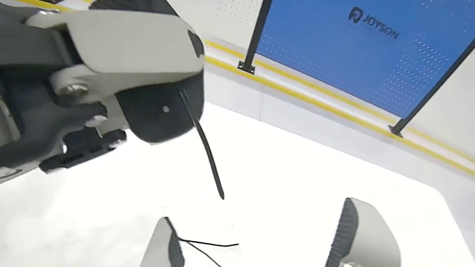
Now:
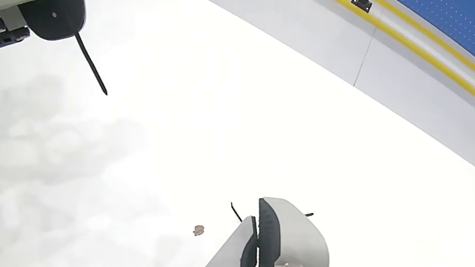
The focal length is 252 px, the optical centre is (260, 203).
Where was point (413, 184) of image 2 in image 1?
[333, 189]
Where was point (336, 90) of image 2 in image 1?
[241, 126]
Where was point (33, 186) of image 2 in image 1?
out of view
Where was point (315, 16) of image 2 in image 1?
[209, 82]
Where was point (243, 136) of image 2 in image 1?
[159, 181]
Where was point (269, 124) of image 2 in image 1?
[183, 164]
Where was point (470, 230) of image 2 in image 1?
[392, 216]
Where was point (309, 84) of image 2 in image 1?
[215, 124]
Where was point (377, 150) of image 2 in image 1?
[293, 168]
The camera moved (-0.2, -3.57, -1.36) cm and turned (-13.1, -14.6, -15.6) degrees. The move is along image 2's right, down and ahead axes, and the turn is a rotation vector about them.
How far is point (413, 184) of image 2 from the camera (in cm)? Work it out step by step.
Same point in image 1: (333, 189)
Lens distortion: too large to triangulate
Depth ≈ 40.1 cm
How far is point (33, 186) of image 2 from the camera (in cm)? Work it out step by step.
Same point in image 1: out of view, so can't triangulate
Depth ≈ 26.2 cm
